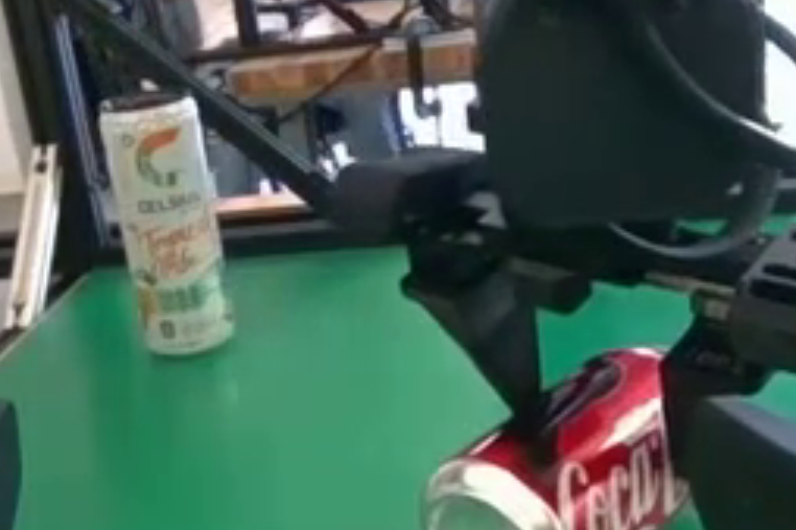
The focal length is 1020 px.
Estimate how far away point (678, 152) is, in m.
0.216
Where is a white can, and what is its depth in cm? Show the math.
Location: (151, 133)
Edges: (145, 97), (195, 352)
Size in pixels = sqrt((195 - 145)^2 + (352 - 97)^2) = 260 px
Physical size: about 15.8 cm
Distance = focal length * physical size / size in pixels = 1020 * 15.8 / 260 = 62.0 cm
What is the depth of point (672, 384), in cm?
31.3
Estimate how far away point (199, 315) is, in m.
0.631
